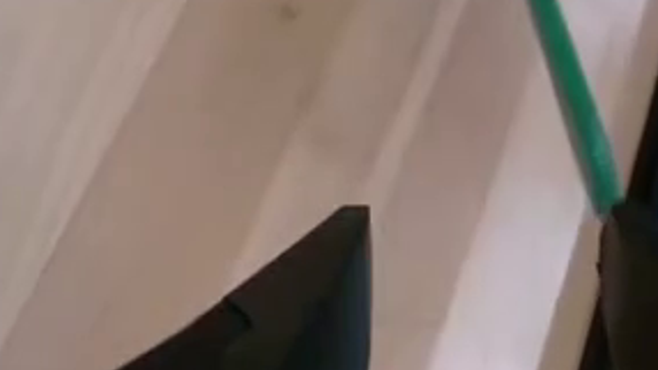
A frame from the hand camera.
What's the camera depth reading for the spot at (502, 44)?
28.9cm.
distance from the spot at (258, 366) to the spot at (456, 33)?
22.5cm.
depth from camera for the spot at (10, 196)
17.7cm.
